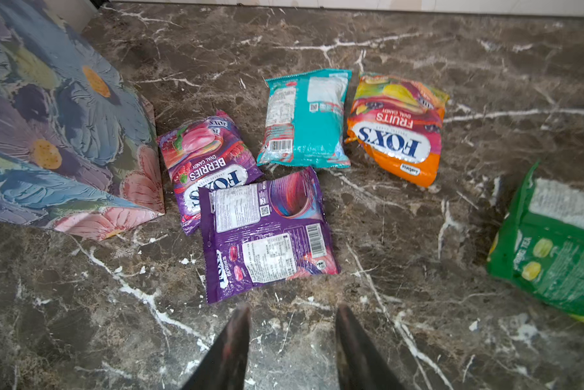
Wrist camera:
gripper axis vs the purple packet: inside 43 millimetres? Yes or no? no
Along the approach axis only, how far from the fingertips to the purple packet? 151 millimetres
